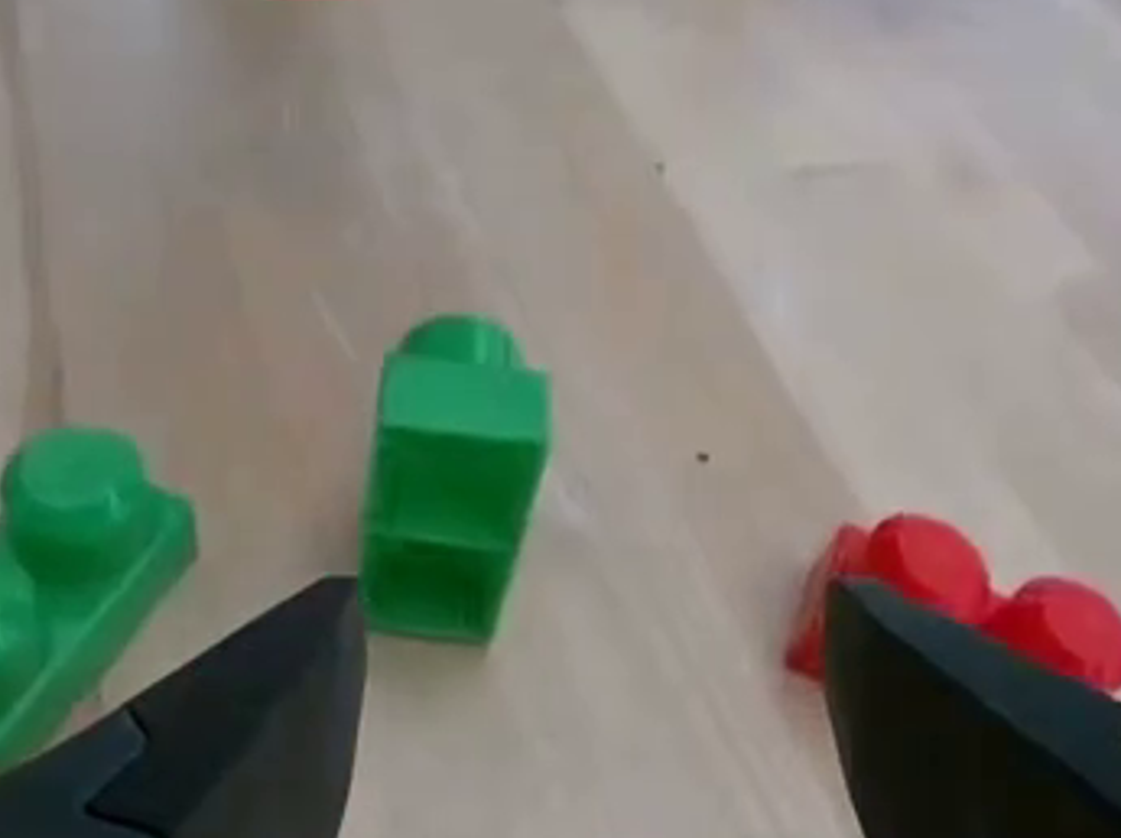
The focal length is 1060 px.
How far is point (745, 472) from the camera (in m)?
0.272
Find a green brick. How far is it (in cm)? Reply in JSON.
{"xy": [8, 618], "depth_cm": 18.1}
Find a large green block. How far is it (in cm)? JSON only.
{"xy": [463, 433], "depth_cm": 18.8}
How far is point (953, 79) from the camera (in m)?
0.406
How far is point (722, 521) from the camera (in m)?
0.262
